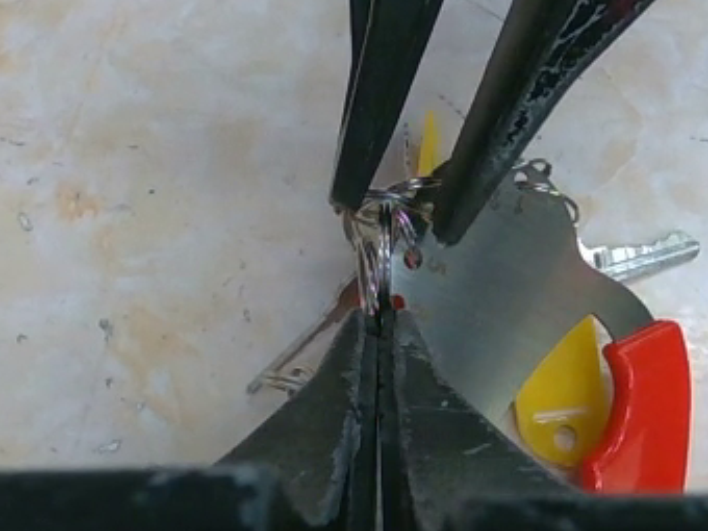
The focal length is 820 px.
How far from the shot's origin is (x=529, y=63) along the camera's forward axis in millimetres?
126

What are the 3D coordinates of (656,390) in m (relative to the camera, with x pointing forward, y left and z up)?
(0.173, -0.065, -0.027)

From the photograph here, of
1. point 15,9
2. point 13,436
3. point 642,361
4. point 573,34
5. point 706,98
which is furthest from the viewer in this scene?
point 15,9

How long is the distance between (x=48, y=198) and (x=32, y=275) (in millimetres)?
24

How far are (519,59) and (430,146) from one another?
0.096 meters

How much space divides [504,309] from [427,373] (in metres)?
0.065

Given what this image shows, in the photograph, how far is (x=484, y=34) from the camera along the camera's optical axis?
0.812 ft

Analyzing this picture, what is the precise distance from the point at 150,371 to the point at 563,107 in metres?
0.137

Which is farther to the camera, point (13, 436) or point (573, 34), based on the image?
point (13, 436)

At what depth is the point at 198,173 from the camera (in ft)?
0.771

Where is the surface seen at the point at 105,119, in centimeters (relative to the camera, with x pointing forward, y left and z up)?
(24.4, 7.5, 4.4)

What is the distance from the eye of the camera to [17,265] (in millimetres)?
227

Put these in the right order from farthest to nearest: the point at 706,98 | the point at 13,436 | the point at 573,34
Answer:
the point at 706,98, the point at 13,436, the point at 573,34

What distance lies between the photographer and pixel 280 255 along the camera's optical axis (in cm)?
22.3

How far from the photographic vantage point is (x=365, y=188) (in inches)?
5.77

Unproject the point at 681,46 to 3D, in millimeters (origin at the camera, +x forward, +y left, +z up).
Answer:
(241, -100, 67)

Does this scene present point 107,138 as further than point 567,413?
Yes

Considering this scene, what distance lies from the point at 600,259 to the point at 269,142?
0.325 ft

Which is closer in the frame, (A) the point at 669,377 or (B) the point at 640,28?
(A) the point at 669,377

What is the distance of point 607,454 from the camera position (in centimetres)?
16.9

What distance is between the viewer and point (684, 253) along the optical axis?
0.706 feet

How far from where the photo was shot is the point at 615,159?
0.228 m

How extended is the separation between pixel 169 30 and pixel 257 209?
7.2 centimetres
